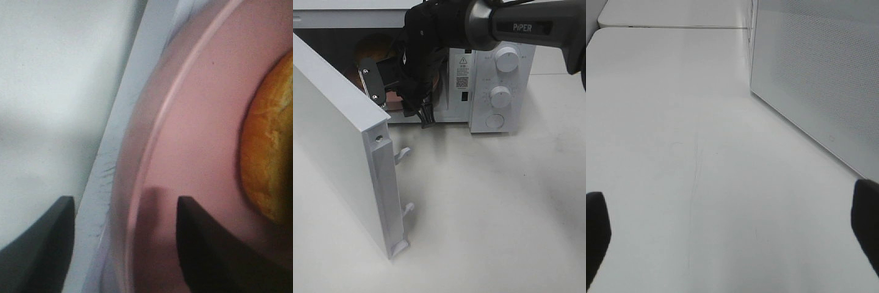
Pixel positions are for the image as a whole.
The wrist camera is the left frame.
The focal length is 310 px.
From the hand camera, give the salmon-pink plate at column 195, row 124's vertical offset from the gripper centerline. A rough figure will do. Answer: up 2 cm
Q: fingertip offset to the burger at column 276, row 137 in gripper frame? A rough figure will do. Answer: right 8 cm, up 1 cm, forward 5 cm
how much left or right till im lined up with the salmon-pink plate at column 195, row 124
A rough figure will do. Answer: right 4 cm
